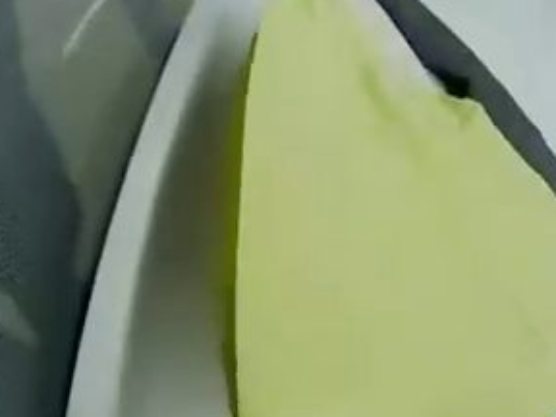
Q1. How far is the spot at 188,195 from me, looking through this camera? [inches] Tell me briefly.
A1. The spot at 188,195 sits 10.7 inches from the camera.

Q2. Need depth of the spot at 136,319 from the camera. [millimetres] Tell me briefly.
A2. Looking through the camera, the spot at 136,319 is about 219 millimetres away.

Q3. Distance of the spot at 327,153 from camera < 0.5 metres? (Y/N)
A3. Y

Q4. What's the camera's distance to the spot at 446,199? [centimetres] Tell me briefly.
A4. From the lens, the spot at 446,199 is about 31.5 centimetres away.

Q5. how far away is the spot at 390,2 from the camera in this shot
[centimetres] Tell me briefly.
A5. Looking through the camera, the spot at 390,2 is about 50.9 centimetres away.

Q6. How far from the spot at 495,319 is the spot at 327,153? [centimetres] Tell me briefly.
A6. Going straight from the spot at 327,153 to the spot at 495,319 covers 17.7 centimetres.

